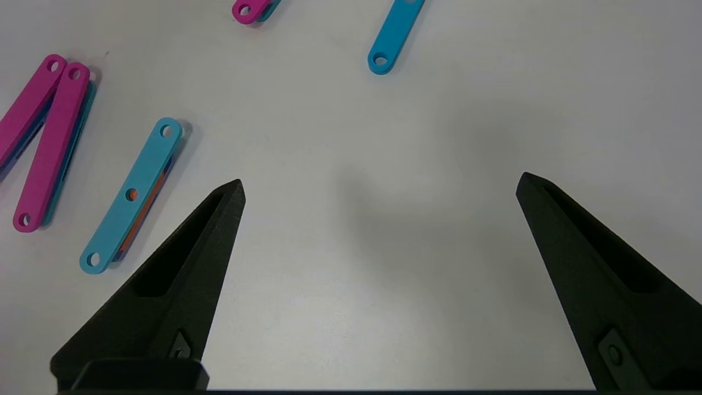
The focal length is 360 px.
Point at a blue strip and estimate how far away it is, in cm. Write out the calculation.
Position in the image: (403, 23)
Opposite edges: (381, 28), (405, 39)
Size in pixels = √((405 − 381)² + (39 − 28)²) = 26 px
True size ≈ 1.9 cm
Distance = focal length × true size / size in pixels = 360 × 1.9 / 26 = 26.3 cm
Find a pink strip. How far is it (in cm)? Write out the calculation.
Position in the image: (35, 198)
Opposite edges: (39, 143), (66, 152)
Size in pixels = √((66 − 39)² + (152 − 143)²) = 28 px
True size ≈ 2.1 cm
Distance = focal length × true size / size in pixels = 360 × 2.1 / 28 = 27.0 cm
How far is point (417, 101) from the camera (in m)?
0.242
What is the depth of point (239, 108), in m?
0.256
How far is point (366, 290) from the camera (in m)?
0.226
